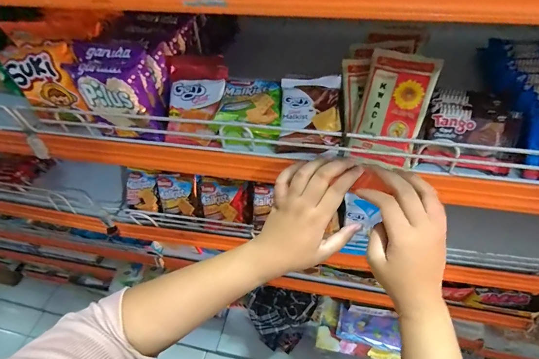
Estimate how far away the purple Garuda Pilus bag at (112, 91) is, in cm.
38.3
